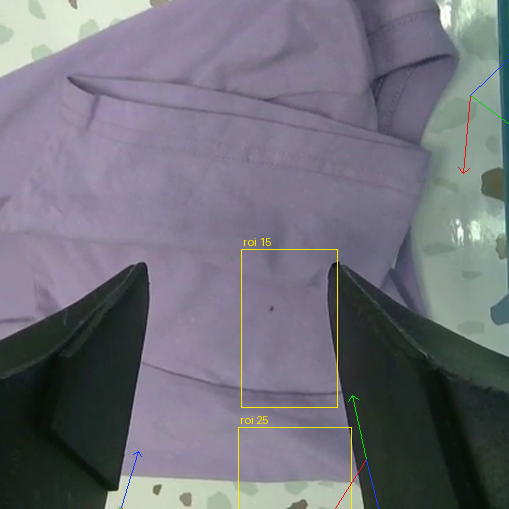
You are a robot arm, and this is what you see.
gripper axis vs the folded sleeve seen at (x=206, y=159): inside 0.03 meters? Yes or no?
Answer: No
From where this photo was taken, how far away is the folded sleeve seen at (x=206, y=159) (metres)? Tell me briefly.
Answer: The camera sees the folded sleeve seen at (x=206, y=159) at a depth of 0.253 meters.
